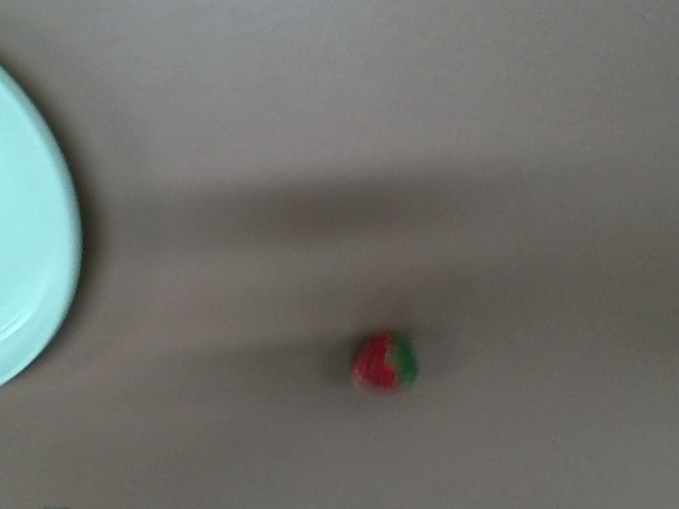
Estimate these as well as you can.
(1) Guess how far pixel (353, 188) is from the lens.
(1) 30.1 cm (2) 15.8 cm
Solution: (1) 30.1 cm
(2) What's farther from the viewpoint: pixel (448, 77) or pixel (205, 502)?
(1) pixel (448, 77) (2) pixel (205, 502)
Solution: (2) pixel (205, 502)
(3) Along the viewing direction, how far away is pixel (578, 502)?
(1) 36.0 cm (2) 166.5 cm (3) 77.4 cm (4) 16.7 cm
Solution: (1) 36.0 cm
(4) Pixel (196, 25) is less than 12 cm from camera, true?
(1) No (2) Yes
Solution: (1) No
